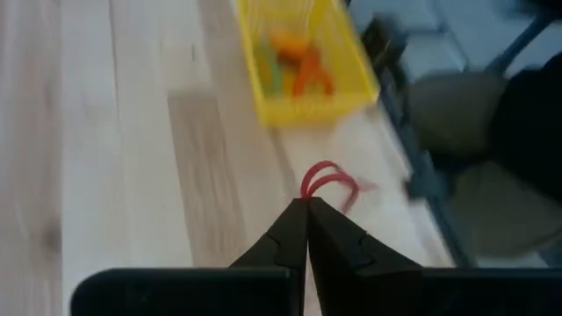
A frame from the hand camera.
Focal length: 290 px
The surface at (114, 202) lies at roughly 0.224 metres from the camera.
The surface at (126, 15) appears at a camera distance of 0.299 metres.
Of the surface at (135, 41) and the surface at (173, 233), the camera is closer to the surface at (173, 233).
Between the surface at (25, 140) and the surface at (272, 73), the one that lies farther from the camera is the surface at (272, 73).
From the viewpoint of this photo, the surface at (399, 133) is 0.322 metres away.
